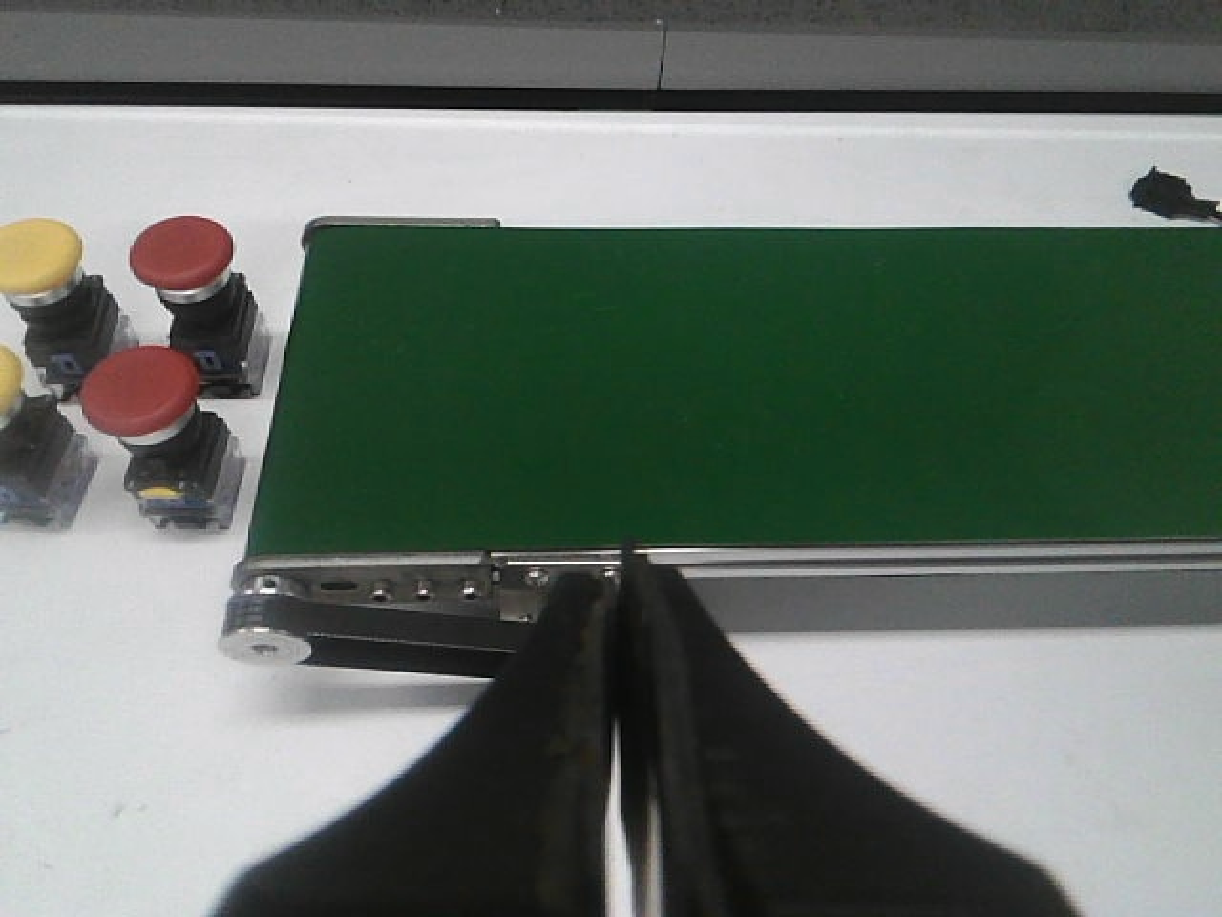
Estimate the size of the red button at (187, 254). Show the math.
Physical span ~ 3.8 cm
Endpoints: (130, 254), (231, 254)
Span in pixels = 231 - 130 = 101 px
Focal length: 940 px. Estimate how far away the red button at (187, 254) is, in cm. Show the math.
Depth = focal length * physical span / span in pixels = 940 * 3.8 / 101 = 35.4 cm
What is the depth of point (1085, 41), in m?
0.535
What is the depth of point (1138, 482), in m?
0.336
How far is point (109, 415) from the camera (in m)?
0.325
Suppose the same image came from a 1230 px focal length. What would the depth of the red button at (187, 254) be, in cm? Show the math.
Depth = focal length * physical span / span in pixels = 1230 * 3.8 / 101 = 46.3 cm
